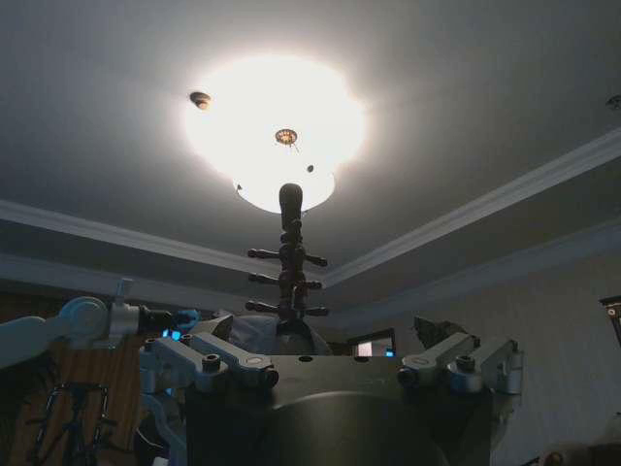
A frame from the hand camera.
Question: What's the distance from my viewpoint to point (595, 171)? (in centimetres) Return JSON.
Answer: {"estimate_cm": 245}

Question: Relative to the camera, is point (311, 99) farther off than point (107, 165)? Return JSON.
Answer: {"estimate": false}

Question: Next, the distance between point (595, 171) and point (165, 159). (in centimetres) Return JSON.
Answer: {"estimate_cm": 286}

Question: Which one is closer to the lens, point (181, 231) or point (169, 22), in this image? Return JSON.
Answer: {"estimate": "point (169, 22)"}

Question: what is distance between point (311, 99) and point (181, 231)
(in centimetres) Return JSON.
Answer: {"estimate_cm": 203}

Question: Checking: how far is point (107, 165) from point (169, 22)? (in centimetres) Return JSON.
Answer: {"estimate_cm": 132}

Question: Give me the range from the camera to point (388, 87). (in centimetres) Return JSON.
Answer: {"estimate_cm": 203}

